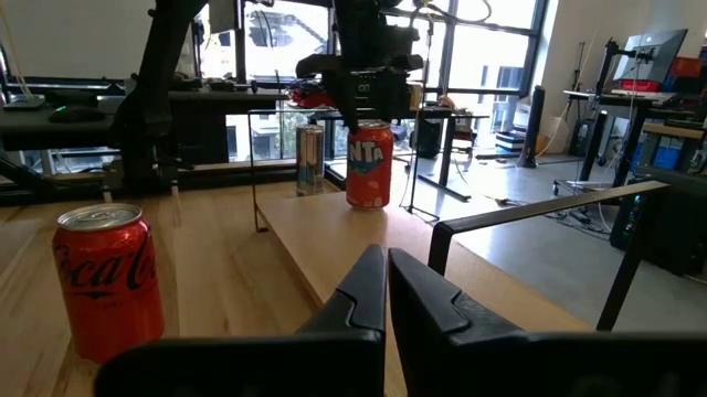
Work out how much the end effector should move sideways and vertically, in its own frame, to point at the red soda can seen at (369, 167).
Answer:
Right 0.2 cm / down 7.5 cm
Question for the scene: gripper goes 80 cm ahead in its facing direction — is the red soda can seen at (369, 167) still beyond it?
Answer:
No
